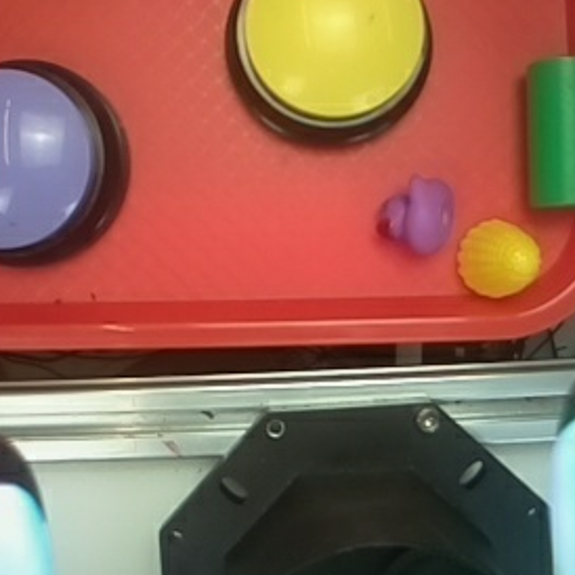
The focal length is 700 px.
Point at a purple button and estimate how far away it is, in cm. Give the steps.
Position in the image: (13, 158)
Endpoints: (12, 68), (12, 259)
Size in the image = 259 − 68 = 191 px
Physical size ≈ 7.6 cm
Depth = focal length × physical size ÷ size in the image = 700 × 7.6 ÷ 191 = 27.9 cm
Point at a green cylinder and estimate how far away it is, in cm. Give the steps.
Position in the image: (563, 129)
Endpoints: (563, 57), (567, 208)
Size in the image = √((567 − 563)² + (208 − 57)²) = 151 px
Physical size ≈ 6.2 cm
Depth = focal length × physical size ÷ size in the image = 700 × 6.2 ÷ 151 = 28.7 cm
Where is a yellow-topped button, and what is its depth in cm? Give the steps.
Position in the image: (332, 36)
Endpoints: (238, 31), (427, 31)
Size in the image = 427 − 238 = 189 px
Physical size ≈ 7.5 cm
Depth = focal length × physical size ÷ size in the image = 700 × 7.5 ÷ 189 = 27.8 cm
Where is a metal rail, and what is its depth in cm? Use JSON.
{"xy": [194, 397], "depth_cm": 29.1}
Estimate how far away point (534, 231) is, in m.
0.303
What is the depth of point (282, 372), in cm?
29.5
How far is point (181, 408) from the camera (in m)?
0.290
